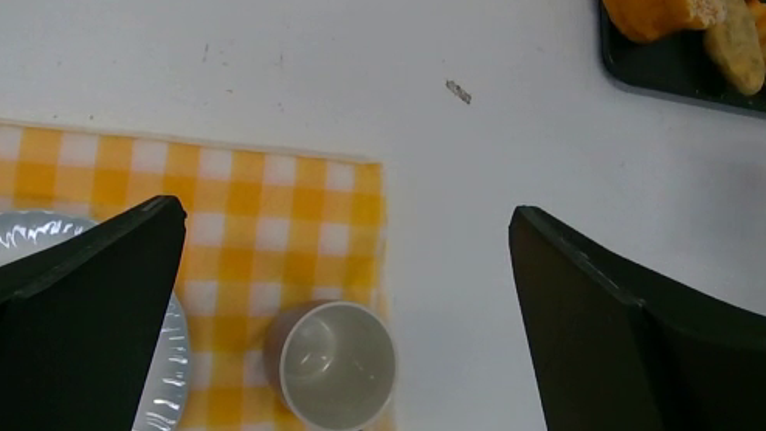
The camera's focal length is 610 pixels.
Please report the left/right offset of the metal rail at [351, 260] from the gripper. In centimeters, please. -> I can't see the metal rail here.
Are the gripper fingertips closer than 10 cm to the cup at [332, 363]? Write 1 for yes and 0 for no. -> 0
